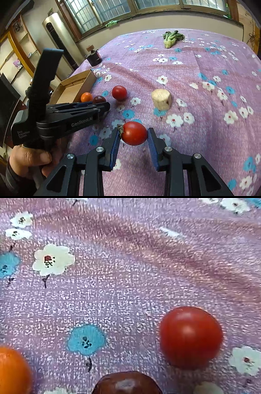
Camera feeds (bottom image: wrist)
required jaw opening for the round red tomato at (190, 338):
3.2 centimetres.
